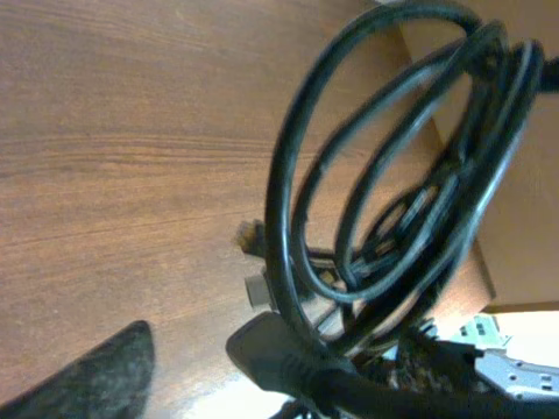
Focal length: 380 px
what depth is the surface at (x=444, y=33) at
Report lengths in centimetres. Somewhere near 95.3 cm.
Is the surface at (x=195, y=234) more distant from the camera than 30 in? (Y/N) N
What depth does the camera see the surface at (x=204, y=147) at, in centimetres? Close to 48.9 cm.
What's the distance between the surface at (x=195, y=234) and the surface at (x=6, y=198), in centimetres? The distance is about 18.6 cm.
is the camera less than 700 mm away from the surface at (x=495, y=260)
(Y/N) N
